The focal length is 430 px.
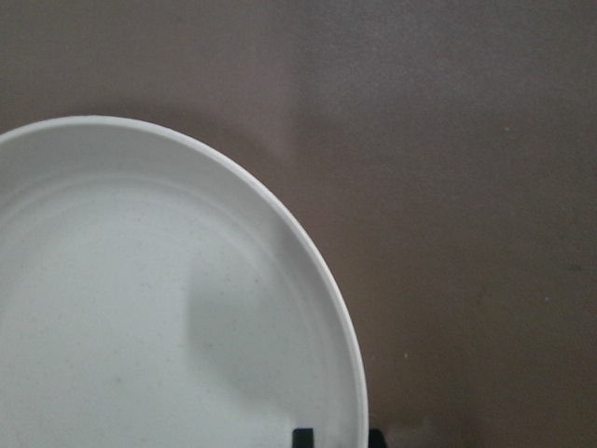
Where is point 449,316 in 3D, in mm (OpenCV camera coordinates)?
(55, 35, 158)

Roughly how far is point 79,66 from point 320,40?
0.100 meters

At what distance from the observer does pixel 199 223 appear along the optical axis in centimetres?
16.2

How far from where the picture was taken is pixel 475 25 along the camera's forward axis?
155mm

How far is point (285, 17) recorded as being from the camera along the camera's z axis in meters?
0.165

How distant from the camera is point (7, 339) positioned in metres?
0.180

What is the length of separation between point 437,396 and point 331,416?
4.1cm

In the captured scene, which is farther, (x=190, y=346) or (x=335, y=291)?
(x=190, y=346)

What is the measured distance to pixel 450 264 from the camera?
158 mm

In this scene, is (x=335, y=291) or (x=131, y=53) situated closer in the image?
(x=335, y=291)

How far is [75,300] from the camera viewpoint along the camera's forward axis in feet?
0.573

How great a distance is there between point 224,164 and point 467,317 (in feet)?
0.339

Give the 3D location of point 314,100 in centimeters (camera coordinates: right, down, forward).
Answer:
(0.6, -4.6, 16.4)

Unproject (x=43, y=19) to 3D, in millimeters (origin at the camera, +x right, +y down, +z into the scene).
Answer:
(-108, -85, 180)

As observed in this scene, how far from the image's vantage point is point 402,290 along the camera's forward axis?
160mm

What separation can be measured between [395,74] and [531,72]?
0.154 ft

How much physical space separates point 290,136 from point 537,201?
0.303ft

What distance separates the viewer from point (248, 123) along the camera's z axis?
0.551ft

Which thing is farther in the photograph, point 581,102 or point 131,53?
point 131,53

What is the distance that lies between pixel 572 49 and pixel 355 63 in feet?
0.247

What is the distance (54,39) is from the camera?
0.179m
